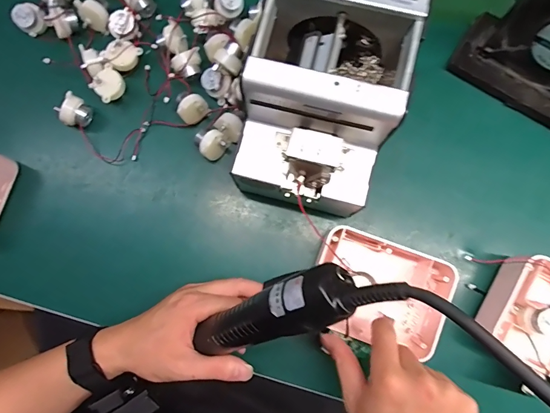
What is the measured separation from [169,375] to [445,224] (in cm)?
31.9

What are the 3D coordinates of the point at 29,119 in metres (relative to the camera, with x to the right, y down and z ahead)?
(-0.558, -0.197, 0.812)

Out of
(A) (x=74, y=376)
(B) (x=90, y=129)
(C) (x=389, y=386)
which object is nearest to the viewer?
(C) (x=389, y=386)

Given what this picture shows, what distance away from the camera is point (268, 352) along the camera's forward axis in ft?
1.245

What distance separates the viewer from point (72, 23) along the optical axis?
421 mm

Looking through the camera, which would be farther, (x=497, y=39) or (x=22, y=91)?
(x=22, y=91)

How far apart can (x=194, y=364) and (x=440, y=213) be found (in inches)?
11.75

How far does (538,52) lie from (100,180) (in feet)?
1.562

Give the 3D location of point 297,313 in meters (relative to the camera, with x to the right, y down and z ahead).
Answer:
(0.015, 0.070, 0.240)

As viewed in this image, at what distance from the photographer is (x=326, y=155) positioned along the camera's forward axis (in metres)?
0.313

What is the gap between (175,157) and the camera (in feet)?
1.355

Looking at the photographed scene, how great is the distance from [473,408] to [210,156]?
12.79 inches

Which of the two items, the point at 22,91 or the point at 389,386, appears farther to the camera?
the point at 22,91

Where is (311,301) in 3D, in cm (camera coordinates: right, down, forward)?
(2.3, 6.1, 23.3)

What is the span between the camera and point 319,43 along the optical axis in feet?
1.020

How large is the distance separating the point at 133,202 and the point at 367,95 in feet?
0.915

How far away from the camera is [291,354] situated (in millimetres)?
384

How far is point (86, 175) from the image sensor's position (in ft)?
1.345

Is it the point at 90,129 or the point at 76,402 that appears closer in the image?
the point at 76,402

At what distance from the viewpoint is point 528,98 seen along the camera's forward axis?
409 millimetres

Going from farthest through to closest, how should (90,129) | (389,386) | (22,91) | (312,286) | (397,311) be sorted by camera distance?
(22,91)
(90,129)
(397,311)
(389,386)
(312,286)

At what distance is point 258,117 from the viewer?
33.6 centimetres

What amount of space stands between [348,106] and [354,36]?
0.299 feet
